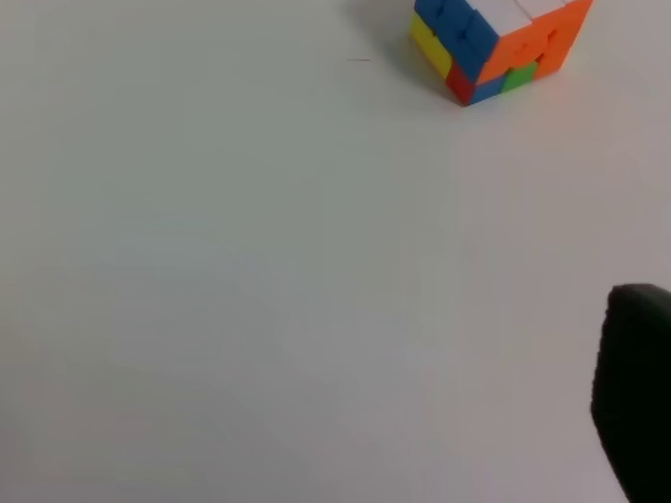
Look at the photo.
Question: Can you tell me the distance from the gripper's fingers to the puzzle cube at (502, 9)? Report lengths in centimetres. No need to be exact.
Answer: About 32 centimetres

